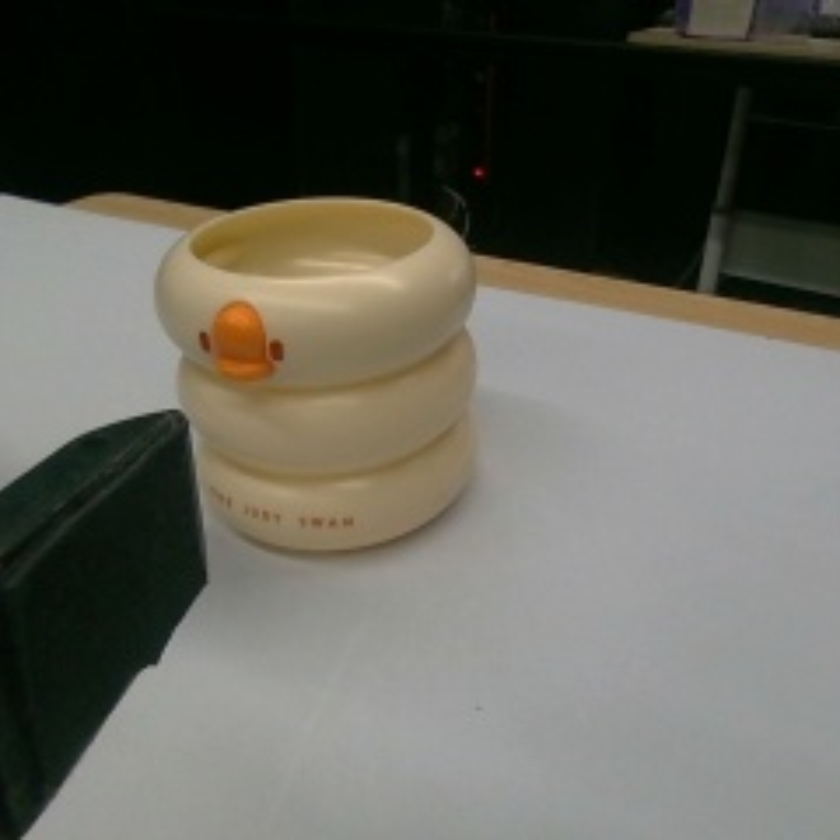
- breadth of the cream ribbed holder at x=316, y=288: 9 cm
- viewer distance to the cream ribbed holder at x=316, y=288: 21 cm
